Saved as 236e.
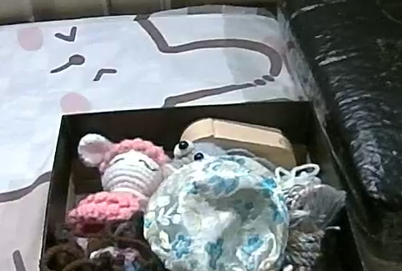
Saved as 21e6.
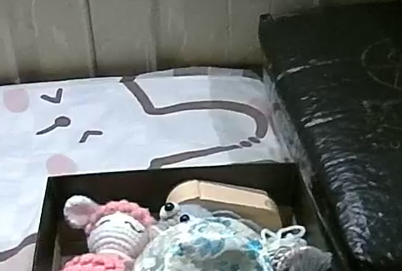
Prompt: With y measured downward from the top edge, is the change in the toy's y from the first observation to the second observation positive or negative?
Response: positive

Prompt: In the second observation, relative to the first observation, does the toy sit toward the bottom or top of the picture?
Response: bottom

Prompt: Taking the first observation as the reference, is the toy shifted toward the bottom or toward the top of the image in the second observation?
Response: toward the bottom

